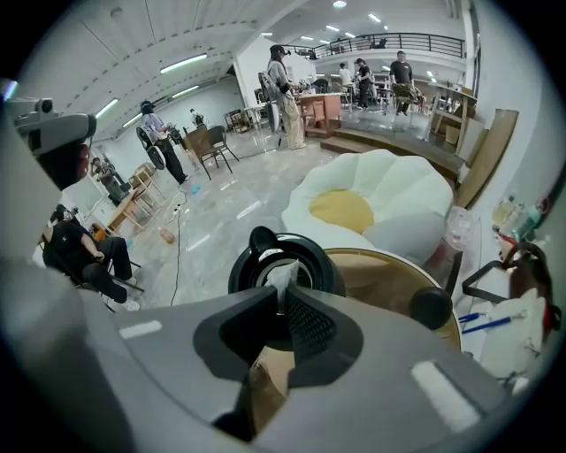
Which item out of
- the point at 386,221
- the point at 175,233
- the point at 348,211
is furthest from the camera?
the point at 175,233

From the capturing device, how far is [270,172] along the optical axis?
161.7 centimetres

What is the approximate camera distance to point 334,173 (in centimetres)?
86.6

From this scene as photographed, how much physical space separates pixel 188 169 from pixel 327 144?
3028 millimetres

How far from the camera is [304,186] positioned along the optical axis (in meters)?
0.96

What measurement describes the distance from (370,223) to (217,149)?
6.699 feet

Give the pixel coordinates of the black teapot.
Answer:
(244,264)

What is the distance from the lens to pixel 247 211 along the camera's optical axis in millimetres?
1205

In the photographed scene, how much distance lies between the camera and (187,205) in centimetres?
155.0

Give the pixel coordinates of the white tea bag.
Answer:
[283,272]

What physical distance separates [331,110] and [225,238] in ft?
7.59

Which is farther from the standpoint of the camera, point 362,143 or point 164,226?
point 362,143

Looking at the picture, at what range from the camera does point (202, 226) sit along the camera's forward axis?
1196mm

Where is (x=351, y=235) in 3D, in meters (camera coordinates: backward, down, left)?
(-0.483, 0.055, -0.261)

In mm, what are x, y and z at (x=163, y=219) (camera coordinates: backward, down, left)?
(-1493, -21, 1675)

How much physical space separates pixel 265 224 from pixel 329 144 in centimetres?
152.1

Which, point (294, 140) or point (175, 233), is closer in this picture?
point (175, 233)

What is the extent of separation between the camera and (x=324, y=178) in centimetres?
89.4

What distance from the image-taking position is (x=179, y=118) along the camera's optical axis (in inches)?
128.77
